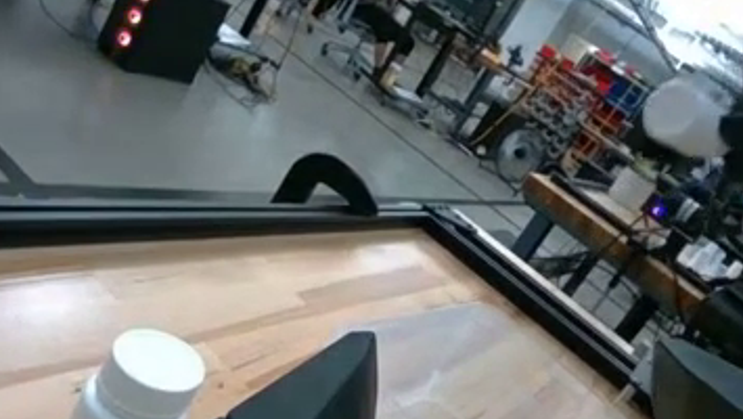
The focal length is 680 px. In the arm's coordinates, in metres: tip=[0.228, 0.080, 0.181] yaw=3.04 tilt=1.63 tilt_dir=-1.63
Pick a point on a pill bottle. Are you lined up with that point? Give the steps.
Pill bottle: pixel (130, 405)
Going straight down, the gripper lands: below the image
Error right in the image ≈ -0.073 m
Error up in the image ≈ 0.122 m
Image right, in the arm's axes = (cos(yaw), sin(yaw)) = (cos(3.04), sin(3.04)) = (-0.995, 0.101)
Image up, in the arm's axes = (-sin(yaw), cos(yaw)) = (-0.101, -0.995)
Move = error right × image right + error up × image up = -0.073 × (-0.995, 0.101) + 0.122 × (-0.101, -0.995) = (0.060, -0.129) m
New position = tip + move = (0.228, 0.080) + (0.060, -0.129) = (0.288, -0.049) m
Distance to move = √(0.060² + (-0.129)²) = 0.142 m
Lined up (within 0.02 m)? 0.142 ≥ 0.02, so no
